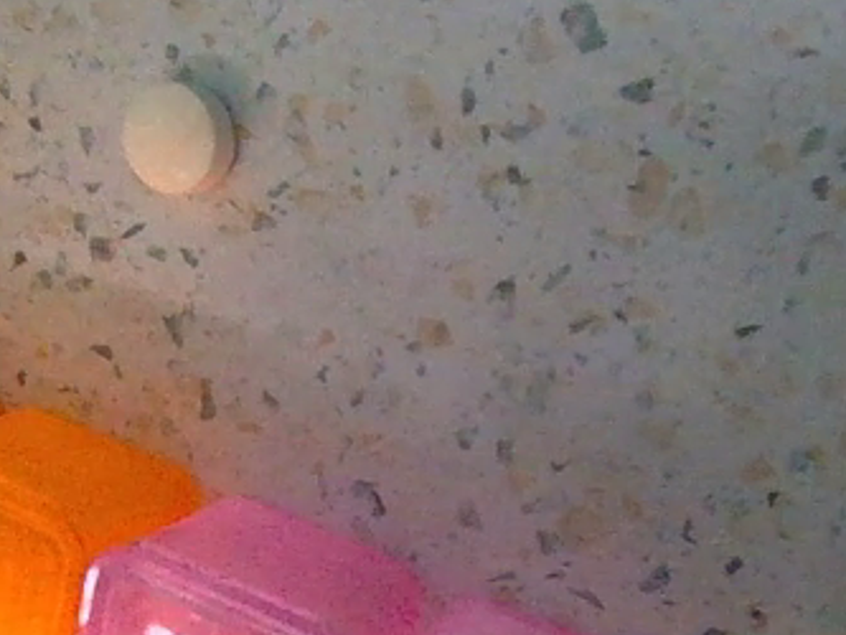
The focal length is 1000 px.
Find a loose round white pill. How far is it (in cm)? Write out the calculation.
Location: (179, 138)
Edges: (120, 139), (235, 139)
Size in pixels = 235 - 120 = 115 px
Physical size ~ 1.2 cm
Depth = focal length * physical size / size in pixels = 1000 * 1.2 / 115 = 10.4 cm
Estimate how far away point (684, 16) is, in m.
0.088
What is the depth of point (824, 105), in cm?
8.6
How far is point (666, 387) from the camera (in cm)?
9.5
